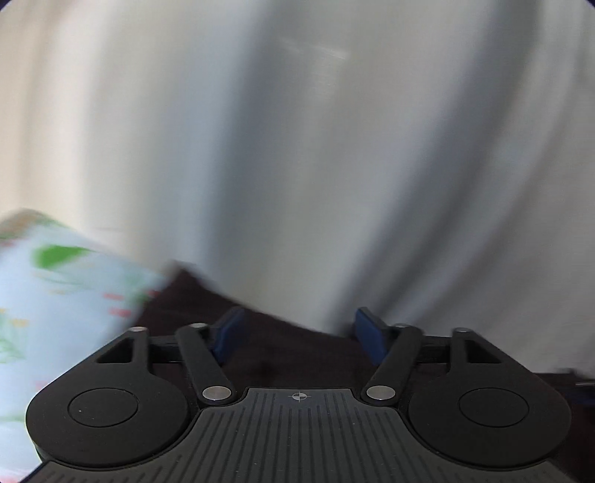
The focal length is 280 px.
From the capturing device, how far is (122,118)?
278 mm

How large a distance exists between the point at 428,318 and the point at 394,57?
14.46 inches

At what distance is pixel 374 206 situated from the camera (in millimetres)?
320

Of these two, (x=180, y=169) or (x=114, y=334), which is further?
(x=180, y=169)

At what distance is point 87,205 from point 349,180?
1.323 feet

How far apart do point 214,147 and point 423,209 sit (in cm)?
26.2

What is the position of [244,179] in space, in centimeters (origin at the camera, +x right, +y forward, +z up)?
(-7.0, 31.8, 7.8)

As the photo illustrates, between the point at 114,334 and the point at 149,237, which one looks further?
the point at 149,237

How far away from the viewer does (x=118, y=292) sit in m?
0.299

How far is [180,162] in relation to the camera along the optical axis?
310 mm

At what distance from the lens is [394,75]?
249 millimetres

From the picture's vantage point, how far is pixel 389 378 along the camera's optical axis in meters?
0.065

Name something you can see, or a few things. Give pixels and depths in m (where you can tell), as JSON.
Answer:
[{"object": "white curtain-like cloth", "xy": [298, 149], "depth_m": 0.301}, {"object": "dark brown garment", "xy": [268, 334]}]

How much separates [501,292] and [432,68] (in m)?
0.345

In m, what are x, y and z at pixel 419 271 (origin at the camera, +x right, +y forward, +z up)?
(0.163, 0.354, -0.038)

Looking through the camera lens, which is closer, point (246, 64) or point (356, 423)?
point (356, 423)

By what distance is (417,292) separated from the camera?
0.370m

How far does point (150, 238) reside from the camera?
363 millimetres
